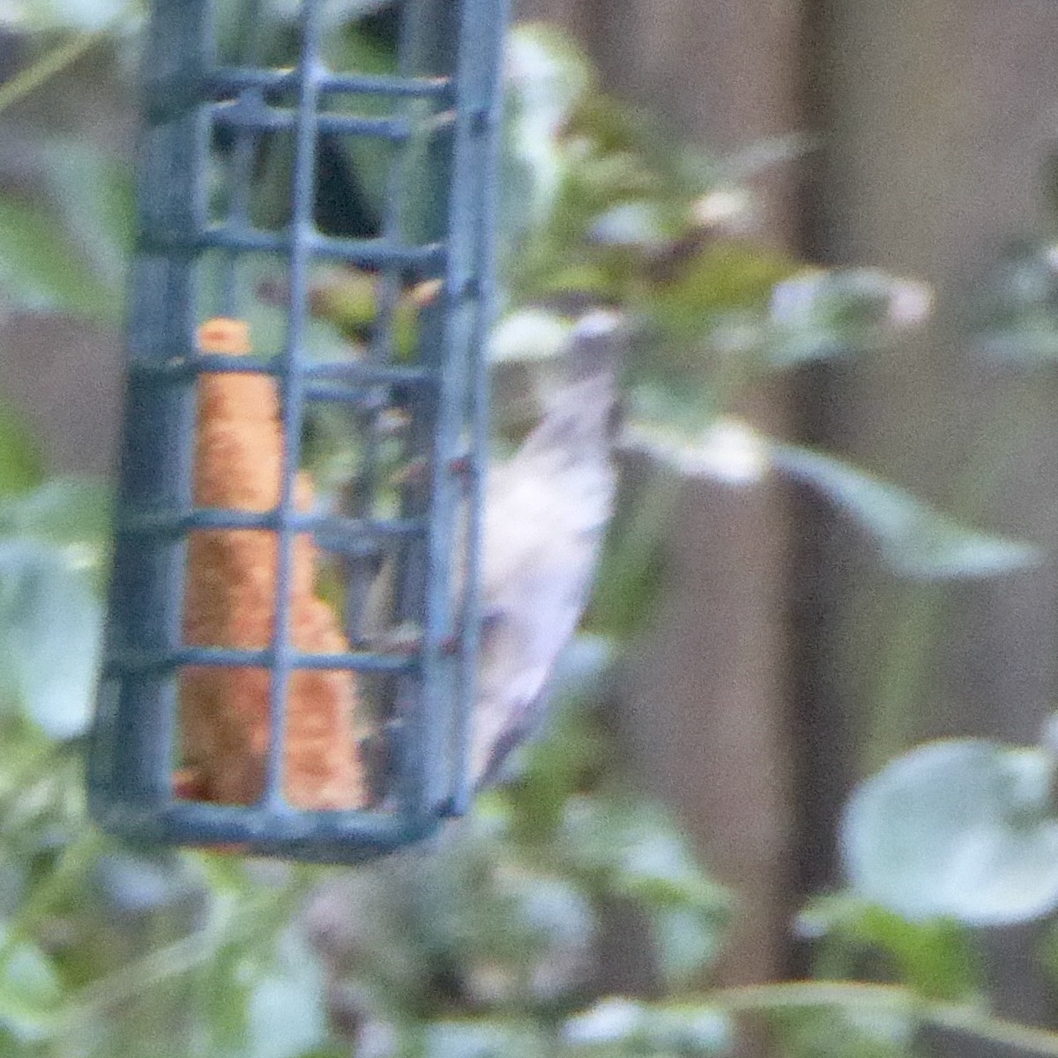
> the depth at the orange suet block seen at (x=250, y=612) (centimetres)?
49.7 cm from the camera.
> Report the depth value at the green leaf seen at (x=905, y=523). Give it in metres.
Its depth is about 0.710 m.
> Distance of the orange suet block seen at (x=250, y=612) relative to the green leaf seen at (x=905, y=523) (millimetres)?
258 mm or so.
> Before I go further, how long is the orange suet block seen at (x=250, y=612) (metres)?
0.087 m, roughly.
